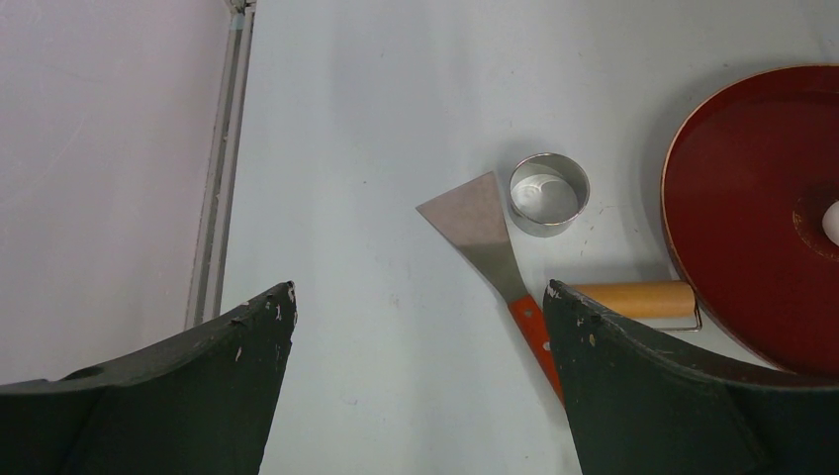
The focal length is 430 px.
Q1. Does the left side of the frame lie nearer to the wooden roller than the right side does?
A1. No.

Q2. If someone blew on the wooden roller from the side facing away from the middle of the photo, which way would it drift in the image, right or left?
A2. Left.

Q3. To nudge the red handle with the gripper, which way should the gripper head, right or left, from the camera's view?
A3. Right.

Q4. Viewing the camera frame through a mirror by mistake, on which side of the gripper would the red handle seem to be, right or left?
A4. Left.

